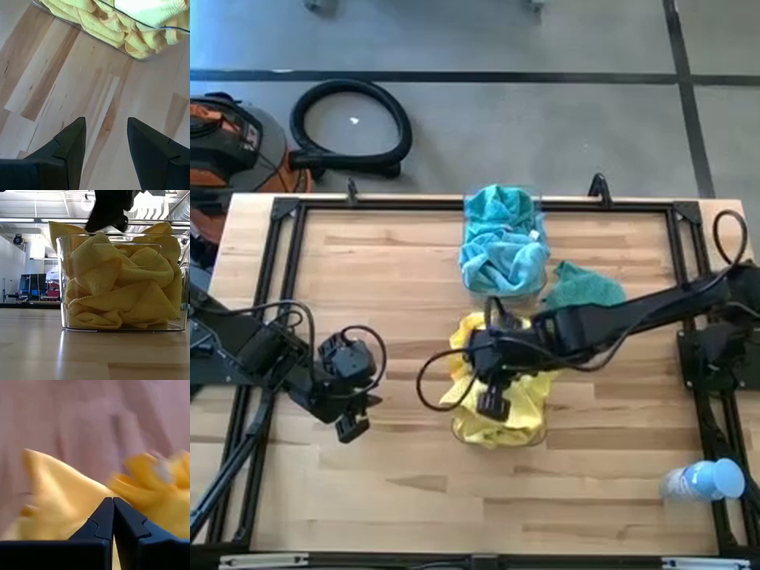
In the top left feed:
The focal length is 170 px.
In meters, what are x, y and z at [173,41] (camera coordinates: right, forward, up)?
(0.096, 0.209, 0.065)

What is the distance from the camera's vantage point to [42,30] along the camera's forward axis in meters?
0.26

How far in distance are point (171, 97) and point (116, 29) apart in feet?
0.48

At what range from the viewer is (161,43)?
0.23m

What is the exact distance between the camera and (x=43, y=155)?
60 millimetres

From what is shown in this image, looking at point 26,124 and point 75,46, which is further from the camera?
point 75,46

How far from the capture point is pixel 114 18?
207 millimetres

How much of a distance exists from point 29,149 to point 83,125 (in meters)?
0.16

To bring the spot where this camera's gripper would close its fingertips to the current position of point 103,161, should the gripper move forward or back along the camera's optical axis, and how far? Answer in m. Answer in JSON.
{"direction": "forward", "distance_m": 0.130}

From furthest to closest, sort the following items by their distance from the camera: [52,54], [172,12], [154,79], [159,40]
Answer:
[154,79], [52,54], [159,40], [172,12]

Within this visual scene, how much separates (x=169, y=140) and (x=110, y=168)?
187mm

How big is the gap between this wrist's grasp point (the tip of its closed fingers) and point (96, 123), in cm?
14.1

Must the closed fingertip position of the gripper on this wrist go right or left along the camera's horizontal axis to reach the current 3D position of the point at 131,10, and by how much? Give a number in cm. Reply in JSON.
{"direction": "right", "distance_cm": 3.1}

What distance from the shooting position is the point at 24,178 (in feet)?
0.12

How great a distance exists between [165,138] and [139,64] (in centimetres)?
22.7

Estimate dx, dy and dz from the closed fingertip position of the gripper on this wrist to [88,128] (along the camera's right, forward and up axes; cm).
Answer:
(-1.8, 13.5, -2.7)

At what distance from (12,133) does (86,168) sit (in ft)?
0.36

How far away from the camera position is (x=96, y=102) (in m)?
0.26

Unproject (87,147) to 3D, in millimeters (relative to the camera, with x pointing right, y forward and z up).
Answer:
(-10, 239, -74)

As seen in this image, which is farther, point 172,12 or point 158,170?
point 172,12

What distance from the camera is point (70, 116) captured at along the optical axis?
9.56 inches

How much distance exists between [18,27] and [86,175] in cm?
23.4

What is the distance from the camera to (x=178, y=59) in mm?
307

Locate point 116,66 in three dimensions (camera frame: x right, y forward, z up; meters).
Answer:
(0.034, 0.275, 0.045)

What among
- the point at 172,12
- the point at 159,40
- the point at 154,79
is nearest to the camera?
the point at 172,12

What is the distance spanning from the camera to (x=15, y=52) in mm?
245

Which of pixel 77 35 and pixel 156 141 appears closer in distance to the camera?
pixel 156 141
